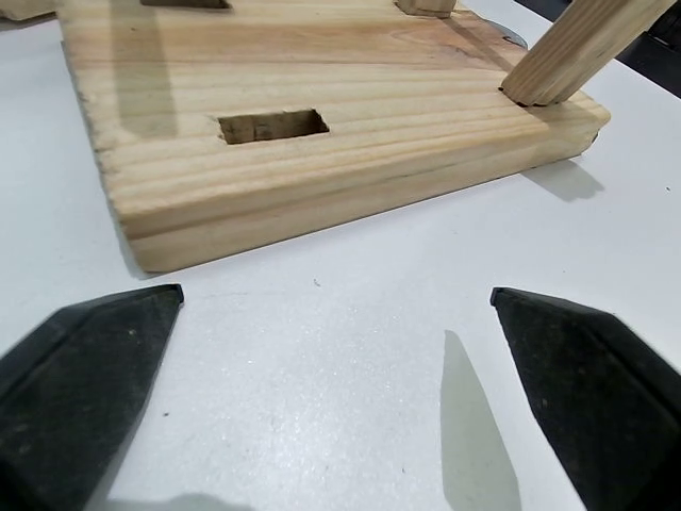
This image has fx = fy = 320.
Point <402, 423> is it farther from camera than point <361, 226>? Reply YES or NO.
NO.
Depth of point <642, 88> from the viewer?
12.2 in.
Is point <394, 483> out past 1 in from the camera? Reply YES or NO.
YES.
